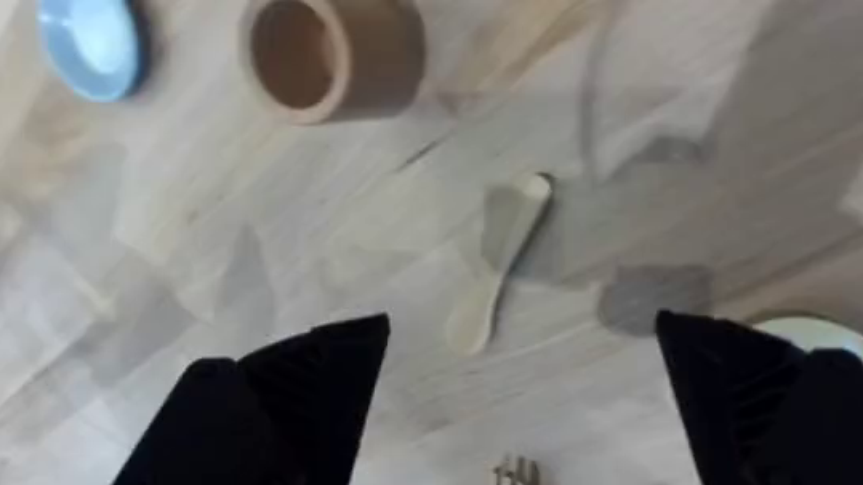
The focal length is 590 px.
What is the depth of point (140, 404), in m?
0.462
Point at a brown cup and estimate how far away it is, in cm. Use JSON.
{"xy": [301, 45], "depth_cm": 27.8}
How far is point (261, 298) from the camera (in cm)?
37.6
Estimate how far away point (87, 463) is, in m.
0.520
